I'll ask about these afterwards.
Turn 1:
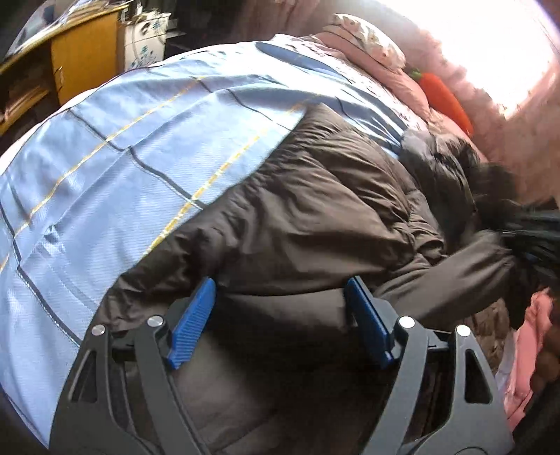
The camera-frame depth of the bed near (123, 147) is 0.175 meters.
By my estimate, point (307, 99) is 0.316 meters from the camera.
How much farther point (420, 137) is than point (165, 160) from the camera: 0.162 meters.
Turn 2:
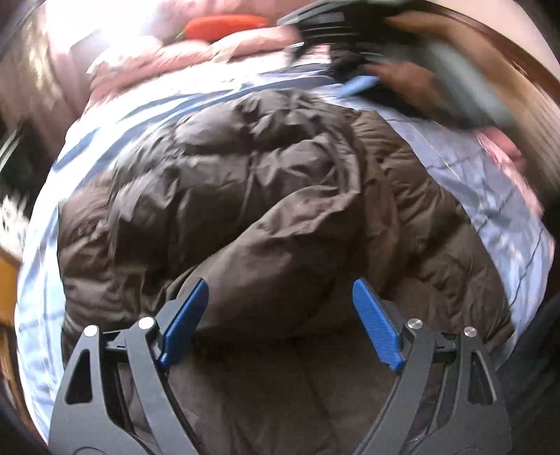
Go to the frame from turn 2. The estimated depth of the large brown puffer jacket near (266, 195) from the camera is 0.190 meters.
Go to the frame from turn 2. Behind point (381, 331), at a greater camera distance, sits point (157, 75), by 0.617 meters.
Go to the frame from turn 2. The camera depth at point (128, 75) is 0.625 meters.
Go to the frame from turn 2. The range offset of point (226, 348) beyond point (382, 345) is 0.120 meters.
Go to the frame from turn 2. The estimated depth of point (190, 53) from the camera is 0.711 meters.
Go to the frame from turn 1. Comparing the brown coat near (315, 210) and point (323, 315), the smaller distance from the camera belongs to point (323, 315).
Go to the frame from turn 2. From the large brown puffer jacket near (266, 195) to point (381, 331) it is 0.145 meters.
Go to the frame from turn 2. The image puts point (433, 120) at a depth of 0.467 meters.
